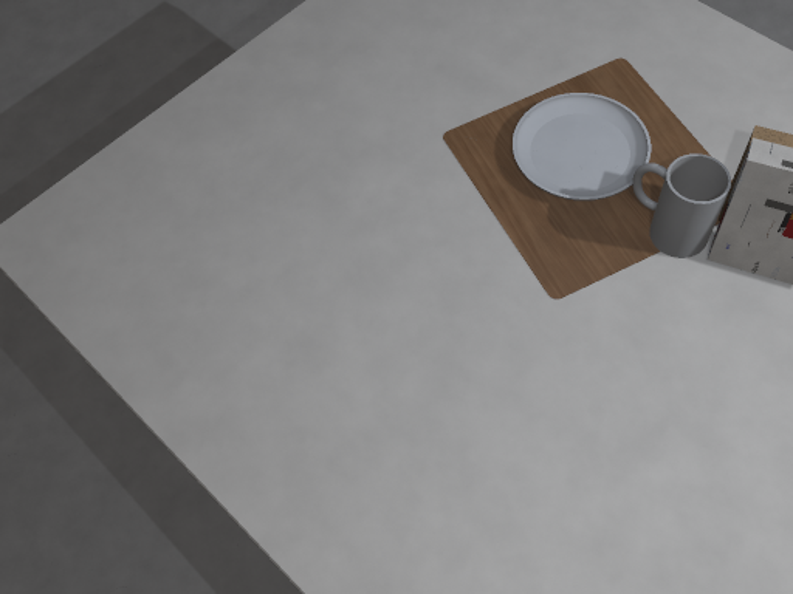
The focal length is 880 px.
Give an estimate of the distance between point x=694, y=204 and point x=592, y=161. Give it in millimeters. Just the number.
187
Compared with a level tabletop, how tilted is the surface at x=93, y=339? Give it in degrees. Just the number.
0
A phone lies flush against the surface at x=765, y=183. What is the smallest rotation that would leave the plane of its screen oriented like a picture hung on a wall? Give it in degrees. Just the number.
11
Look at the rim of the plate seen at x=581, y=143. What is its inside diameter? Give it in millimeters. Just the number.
159
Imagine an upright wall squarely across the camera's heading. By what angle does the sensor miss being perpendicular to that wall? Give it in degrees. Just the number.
30
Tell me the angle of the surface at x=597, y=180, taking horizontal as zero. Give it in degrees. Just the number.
1
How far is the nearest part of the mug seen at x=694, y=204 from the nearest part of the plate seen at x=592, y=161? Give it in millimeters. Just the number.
21
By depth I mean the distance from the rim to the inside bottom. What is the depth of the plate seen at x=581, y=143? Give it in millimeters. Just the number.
14
